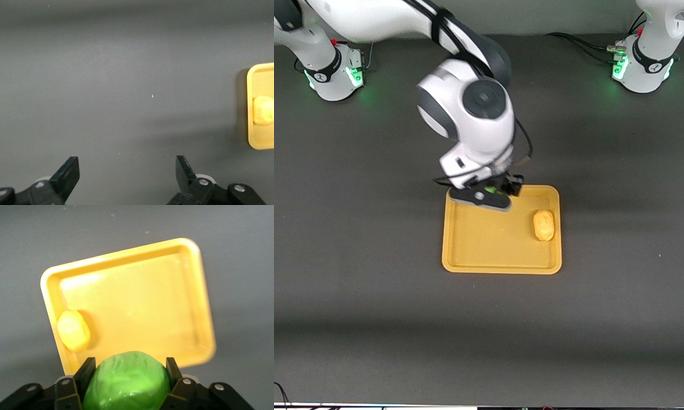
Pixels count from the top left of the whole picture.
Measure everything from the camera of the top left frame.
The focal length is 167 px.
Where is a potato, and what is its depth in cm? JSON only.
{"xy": [263, 110], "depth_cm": 47.5}
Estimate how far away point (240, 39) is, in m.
0.500
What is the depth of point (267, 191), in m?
0.558
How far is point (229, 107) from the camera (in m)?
0.526
